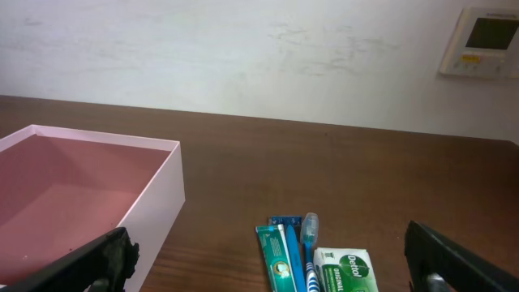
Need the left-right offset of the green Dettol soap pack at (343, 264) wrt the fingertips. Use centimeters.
My estimate is 8.2 centimeters right.
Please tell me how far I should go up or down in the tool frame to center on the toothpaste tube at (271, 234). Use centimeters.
The gripper's vertical error to the toothpaste tube at (271, 234), expressed in its own frame, is 15.0 centimeters down.
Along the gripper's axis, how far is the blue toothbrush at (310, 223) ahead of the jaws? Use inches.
Roughly 6.7 inches.
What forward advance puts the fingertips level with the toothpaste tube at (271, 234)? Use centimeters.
About 16.4 centimeters along the axis.
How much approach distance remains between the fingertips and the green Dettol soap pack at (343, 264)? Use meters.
Looks like 0.110 meters.
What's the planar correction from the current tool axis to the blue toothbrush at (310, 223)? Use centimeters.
It's 6.2 centimeters right and 13.9 centimeters down in the gripper's frame.
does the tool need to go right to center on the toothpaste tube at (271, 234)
Yes
